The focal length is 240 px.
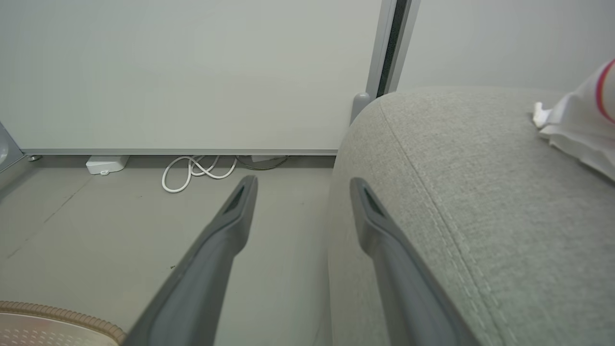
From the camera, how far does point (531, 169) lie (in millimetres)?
137

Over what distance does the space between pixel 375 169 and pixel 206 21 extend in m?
0.464

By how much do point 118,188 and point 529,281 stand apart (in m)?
0.800

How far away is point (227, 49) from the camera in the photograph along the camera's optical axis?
49.1cm

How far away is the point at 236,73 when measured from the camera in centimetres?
52.2

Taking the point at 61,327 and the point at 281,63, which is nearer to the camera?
the point at 61,327

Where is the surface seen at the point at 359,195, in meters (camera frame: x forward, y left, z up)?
(0.091, -0.021, -0.009)

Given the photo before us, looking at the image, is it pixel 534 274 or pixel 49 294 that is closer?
pixel 534 274

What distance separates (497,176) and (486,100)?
12.6cm

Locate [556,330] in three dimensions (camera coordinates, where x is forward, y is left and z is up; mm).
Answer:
(80, -93, -59)

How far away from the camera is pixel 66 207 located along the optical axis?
56.6 centimetres

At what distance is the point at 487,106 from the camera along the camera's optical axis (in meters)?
0.211

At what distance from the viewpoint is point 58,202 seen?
1.894 ft

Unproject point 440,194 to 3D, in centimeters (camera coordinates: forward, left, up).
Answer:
(14.6, -8.5, -1.4)

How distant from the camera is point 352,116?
59.7cm

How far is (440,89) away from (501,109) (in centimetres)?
8.5

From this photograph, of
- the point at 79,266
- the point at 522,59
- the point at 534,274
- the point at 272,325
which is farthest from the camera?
the point at 522,59

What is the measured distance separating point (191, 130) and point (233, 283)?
391mm

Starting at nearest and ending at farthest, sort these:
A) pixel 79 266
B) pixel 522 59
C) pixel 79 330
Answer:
pixel 79 330 < pixel 79 266 < pixel 522 59

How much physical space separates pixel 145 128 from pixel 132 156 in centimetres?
20.8

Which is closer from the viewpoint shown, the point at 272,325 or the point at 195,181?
the point at 272,325

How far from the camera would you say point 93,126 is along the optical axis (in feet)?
1.934

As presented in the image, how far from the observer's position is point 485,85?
549 mm
